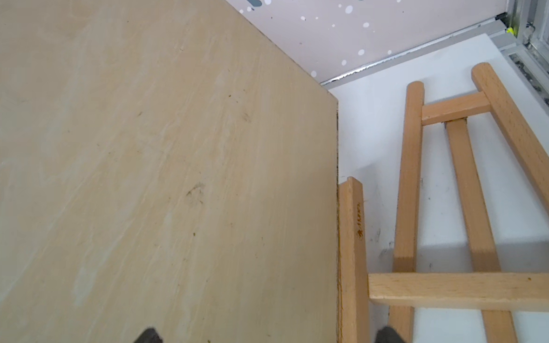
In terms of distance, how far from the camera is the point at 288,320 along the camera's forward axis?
230 millimetres

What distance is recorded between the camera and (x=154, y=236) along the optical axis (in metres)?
0.184

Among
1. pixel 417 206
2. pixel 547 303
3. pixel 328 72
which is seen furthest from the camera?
pixel 328 72

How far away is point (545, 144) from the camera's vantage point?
0.321 m

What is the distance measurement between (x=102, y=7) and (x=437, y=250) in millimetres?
341

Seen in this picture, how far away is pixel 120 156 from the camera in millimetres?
185

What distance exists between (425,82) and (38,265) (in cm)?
44.2

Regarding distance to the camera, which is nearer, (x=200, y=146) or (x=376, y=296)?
(x=200, y=146)

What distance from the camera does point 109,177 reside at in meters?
0.177

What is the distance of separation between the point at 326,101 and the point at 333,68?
165 mm

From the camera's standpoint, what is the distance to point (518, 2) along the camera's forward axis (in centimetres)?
42.0

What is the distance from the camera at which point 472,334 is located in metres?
0.266

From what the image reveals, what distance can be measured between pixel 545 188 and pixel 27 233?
0.374 m

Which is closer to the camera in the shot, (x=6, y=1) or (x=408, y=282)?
(x=6, y=1)

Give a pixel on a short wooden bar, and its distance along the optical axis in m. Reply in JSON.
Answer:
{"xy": [353, 276], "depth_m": 0.269}

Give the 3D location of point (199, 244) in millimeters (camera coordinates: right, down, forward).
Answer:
(-48, 44, 202)

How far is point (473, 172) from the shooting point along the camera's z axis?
319 mm

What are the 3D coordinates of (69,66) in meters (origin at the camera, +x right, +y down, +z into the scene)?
(-0.122, -0.058, 0.181)
